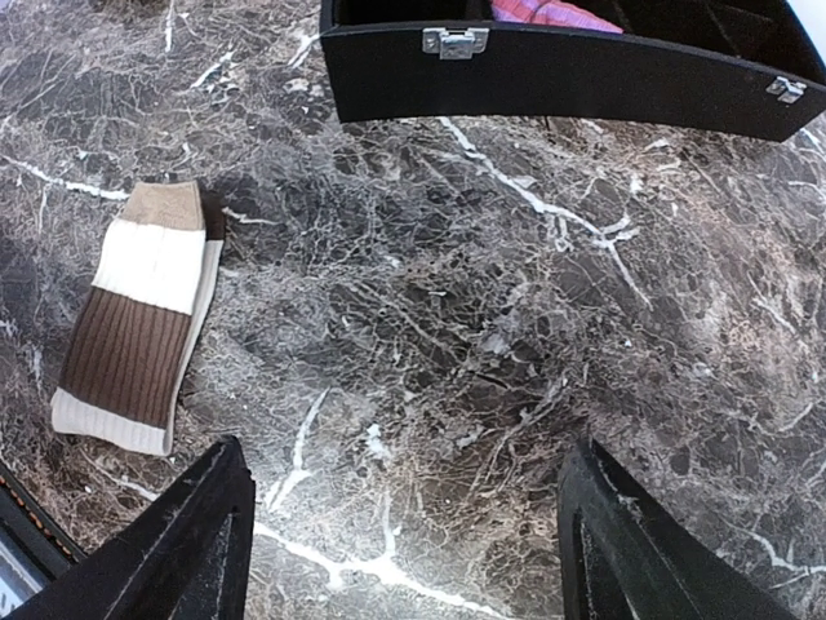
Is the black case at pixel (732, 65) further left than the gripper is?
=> no
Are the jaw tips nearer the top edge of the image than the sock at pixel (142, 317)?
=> no
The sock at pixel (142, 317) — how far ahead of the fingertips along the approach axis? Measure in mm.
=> 124 millimetres
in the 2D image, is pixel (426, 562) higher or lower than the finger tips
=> lower
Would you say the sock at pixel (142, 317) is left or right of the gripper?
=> left
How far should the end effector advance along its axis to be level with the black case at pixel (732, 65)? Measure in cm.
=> 18.0 centimetres
